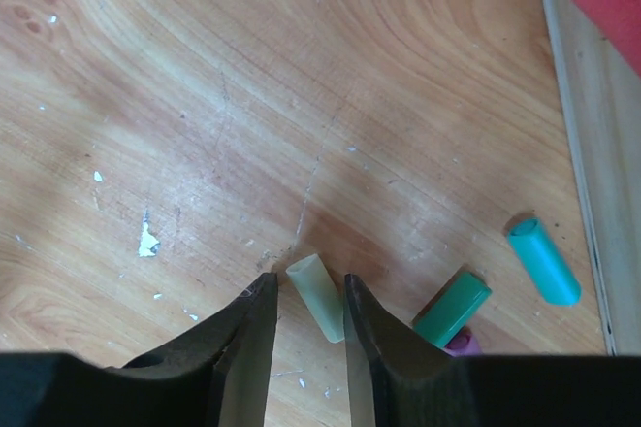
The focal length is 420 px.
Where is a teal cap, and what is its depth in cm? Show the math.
Pixel: (552, 277)
Edges: (519, 223), (569, 305)
Size in pixels = √((569 - 519)² + (305 - 223)²) = 96 px
True size ≈ 3.2 cm
Distance = focal length × true size / size in pixels = 420 × 3.2 / 96 = 14.0 cm
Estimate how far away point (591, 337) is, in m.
0.155
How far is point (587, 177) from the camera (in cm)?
13.4
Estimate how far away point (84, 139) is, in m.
0.142
